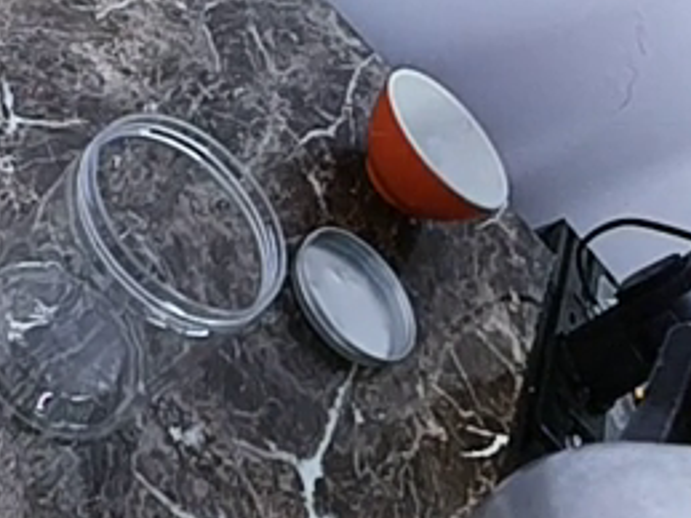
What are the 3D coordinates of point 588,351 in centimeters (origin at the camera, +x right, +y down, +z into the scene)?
(17.6, 6.6, 64.6)

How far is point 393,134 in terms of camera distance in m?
0.579

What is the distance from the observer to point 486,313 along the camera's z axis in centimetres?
63.9

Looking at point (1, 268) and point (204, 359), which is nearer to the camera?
point (1, 268)

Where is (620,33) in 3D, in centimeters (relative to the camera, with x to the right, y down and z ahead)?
(23.5, -19.7, 75.2)

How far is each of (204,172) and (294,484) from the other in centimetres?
15.7

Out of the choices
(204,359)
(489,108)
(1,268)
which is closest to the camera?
(1,268)

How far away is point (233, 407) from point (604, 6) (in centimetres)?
51.5

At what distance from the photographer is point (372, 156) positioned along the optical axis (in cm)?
60.7

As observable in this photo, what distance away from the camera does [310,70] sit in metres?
0.652

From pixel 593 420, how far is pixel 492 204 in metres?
0.176

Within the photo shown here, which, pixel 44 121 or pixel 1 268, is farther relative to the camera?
pixel 44 121

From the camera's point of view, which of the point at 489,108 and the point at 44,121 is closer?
the point at 44,121

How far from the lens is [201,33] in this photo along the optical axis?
57.6 centimetres

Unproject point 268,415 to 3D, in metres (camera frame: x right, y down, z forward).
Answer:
(-0.037, 0.074, 0.429)

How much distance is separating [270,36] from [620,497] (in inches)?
22.66

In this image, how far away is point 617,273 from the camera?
2.763 ft

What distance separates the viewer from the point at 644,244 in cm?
82.0

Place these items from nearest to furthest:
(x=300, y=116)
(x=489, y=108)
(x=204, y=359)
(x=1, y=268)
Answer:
(x=1, y=268), (x=204, y=359), (x=300, y=116), (x=489, y=108)

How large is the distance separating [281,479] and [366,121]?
33.3cm

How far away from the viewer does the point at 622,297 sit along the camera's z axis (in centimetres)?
62.8

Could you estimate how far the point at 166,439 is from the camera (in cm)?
37.5

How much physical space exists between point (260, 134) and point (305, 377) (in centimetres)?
17.0
